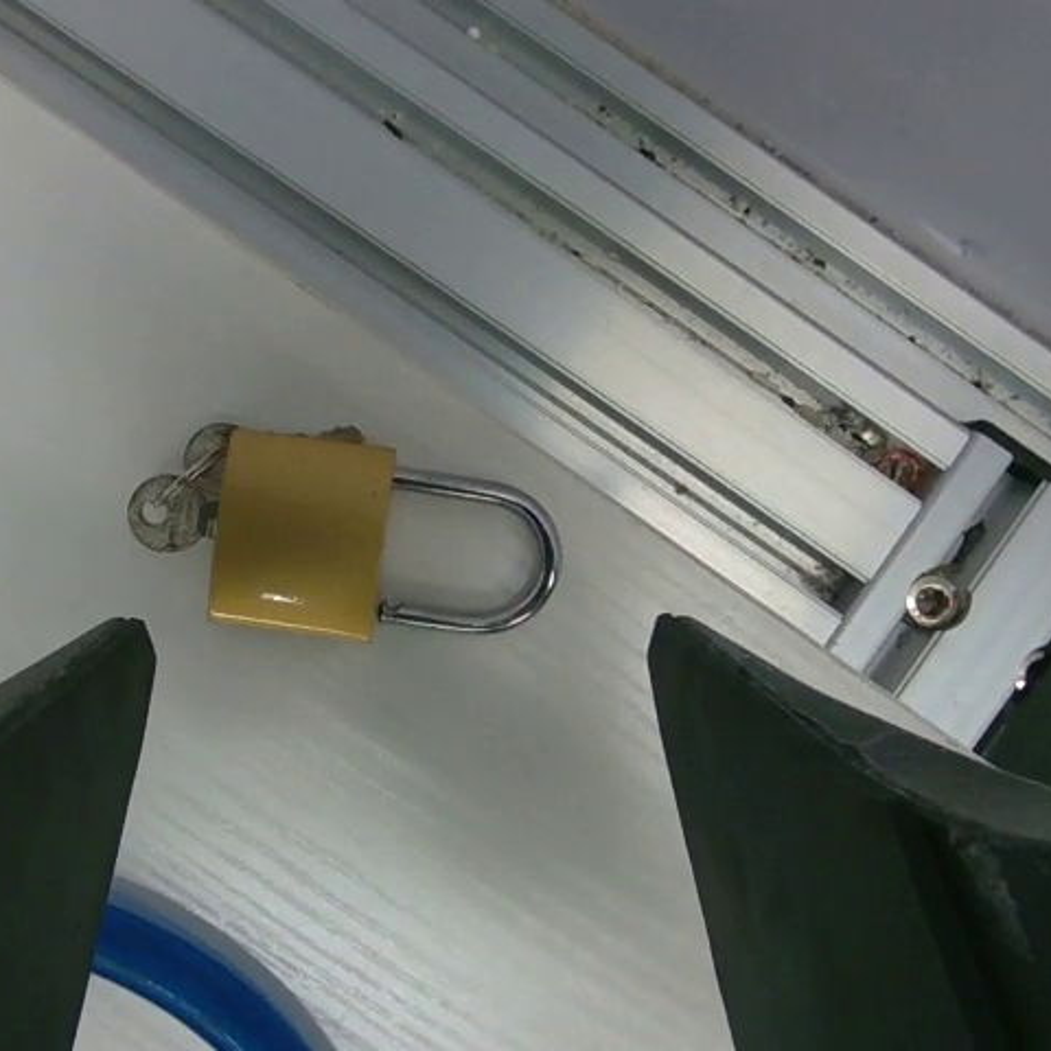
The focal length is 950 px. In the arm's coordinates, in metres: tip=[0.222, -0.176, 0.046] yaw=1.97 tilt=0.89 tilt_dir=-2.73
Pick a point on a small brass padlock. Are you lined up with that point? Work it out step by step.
Small brass padlock: at (287, 493)
Going straight down, the gripper lands at: (405, 615)
Offset right in the image: about -0.022 m
Offset up in the image: about 0.023 m
Image right, in the arm's axes = (cos(yaw), sin(yaw)) = (cos(1.97), sin(1.97)) = (-0.389, 0.921)
Image up, in the arm's axes = (-sin(yaw), cos(yaw)) = (-0.921, -0.389)
Move = offset right * image right + offset up * image up = -0.022 * (-0.389, 0.921) + 0.023 * (-0.921, -0.389) = (-0.013, -0.029) m
New position = tip + move = (0.222, -0.176) + (-0.013, -0.029) = (0.209, -0.205) m
Distance to move = sqrt((-0.013)^2 + (-0.029)^2) = 0.032 m
Lined up (within 0.02 m)? 0.032 >= 0.02, so no
